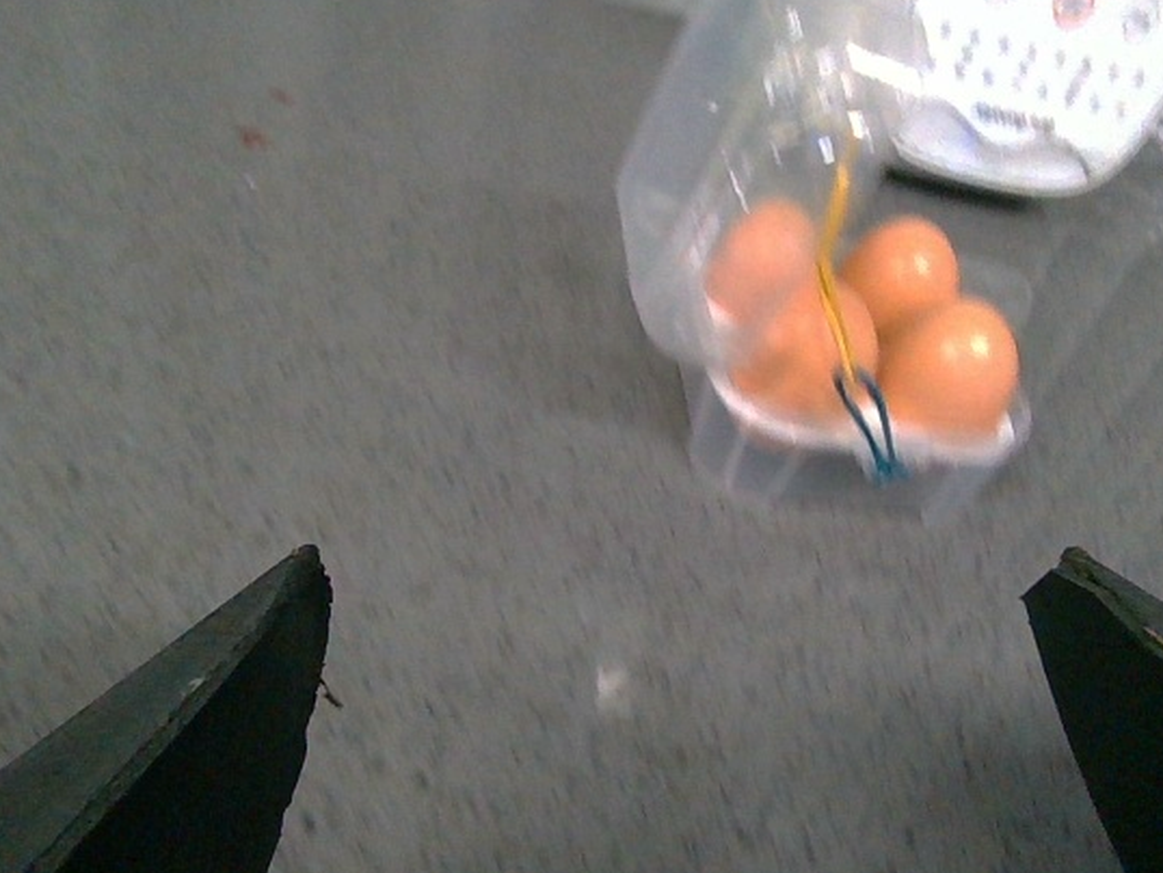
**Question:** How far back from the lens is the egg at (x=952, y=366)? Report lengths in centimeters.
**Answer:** 23

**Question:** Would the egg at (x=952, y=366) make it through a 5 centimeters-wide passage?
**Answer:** yes

